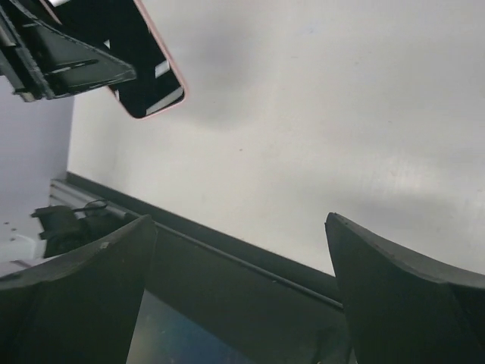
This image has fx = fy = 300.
L/R of the phone w.r.t. gripper: left
fingertips to the phone along approach axis (cm): 20.5
